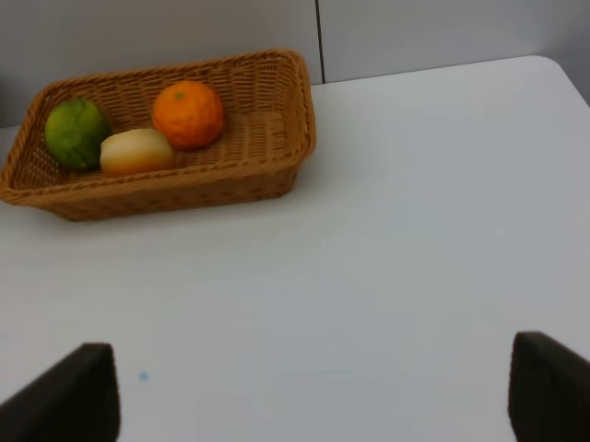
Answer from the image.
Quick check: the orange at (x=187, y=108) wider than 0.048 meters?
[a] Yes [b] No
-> [a] Yes
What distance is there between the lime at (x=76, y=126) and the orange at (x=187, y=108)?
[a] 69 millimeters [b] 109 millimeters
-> [b] 109 millimeters
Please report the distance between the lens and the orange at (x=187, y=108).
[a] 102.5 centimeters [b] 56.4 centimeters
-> [b] 56.4 centimeters
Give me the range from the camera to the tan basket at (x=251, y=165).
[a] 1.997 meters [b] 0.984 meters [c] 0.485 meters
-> [c] 0.485 meters
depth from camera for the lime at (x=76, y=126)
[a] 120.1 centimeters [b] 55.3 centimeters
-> [b] 55.3 centimeters
